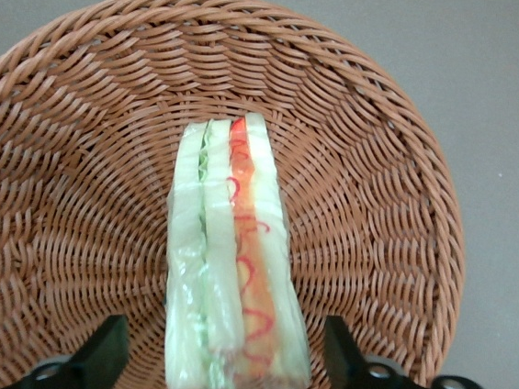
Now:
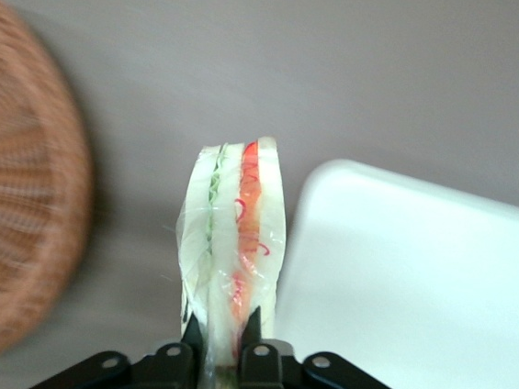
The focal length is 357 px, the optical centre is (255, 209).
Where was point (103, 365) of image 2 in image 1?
on the gripper
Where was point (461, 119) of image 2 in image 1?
out of view
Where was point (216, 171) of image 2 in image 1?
moved
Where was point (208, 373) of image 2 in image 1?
moved
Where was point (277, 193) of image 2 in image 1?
moved
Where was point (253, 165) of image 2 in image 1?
moved
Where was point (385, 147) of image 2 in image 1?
out of view
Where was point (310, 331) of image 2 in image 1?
out of view
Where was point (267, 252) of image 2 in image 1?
moved
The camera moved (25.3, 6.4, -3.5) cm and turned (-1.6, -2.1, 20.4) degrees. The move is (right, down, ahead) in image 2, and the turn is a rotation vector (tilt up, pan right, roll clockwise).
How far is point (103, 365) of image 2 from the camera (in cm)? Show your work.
In image 1: it moves with the camera, so can't triangulate
Depth by eye ≈ 10.6 cm
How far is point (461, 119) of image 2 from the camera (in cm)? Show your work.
In image 1: out of view, so can't triangulate
Depth by eye ≈ 30.4 cm
